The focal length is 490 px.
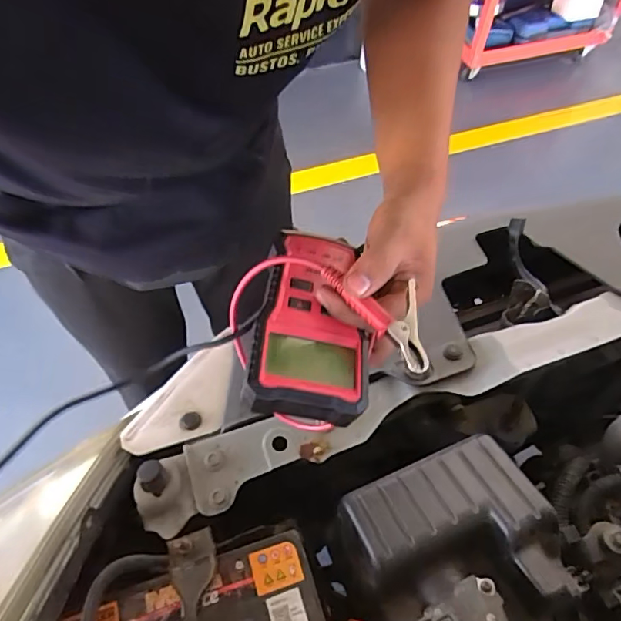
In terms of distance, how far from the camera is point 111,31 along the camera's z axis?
258 mm

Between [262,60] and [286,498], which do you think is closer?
[262,60]

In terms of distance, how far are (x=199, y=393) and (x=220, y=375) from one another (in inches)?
1.11

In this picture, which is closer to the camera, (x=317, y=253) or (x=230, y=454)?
(x=317, y=253)

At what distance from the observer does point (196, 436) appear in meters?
0.474

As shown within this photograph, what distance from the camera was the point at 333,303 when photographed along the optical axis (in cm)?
34.8

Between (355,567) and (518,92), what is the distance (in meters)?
2.474

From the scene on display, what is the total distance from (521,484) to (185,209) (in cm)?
39.7

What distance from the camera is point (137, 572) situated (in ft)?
1.275

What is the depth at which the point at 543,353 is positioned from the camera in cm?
50.0

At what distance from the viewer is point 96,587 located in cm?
34.7

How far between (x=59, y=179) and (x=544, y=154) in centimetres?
232.5

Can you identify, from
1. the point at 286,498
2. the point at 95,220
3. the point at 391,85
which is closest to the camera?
the point at 391,85

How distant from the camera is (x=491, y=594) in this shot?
35.8cm

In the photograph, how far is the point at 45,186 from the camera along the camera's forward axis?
449 millimetres

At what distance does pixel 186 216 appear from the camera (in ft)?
1.635

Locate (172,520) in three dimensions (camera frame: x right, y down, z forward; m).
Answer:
(-0.119, 0.182, 0.427)

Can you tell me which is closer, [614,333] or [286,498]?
[614,333]

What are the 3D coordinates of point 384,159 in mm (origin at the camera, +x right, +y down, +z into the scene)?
(63, -128, 419)

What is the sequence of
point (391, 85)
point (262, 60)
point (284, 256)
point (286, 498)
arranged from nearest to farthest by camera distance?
1. point (262, 60)
2. point (284, 256)
3. point (391, 85)
4. point (286, 498)

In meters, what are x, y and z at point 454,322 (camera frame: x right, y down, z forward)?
(0.156, 0.013, 0.534)

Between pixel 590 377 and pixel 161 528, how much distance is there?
58.1 centimetres
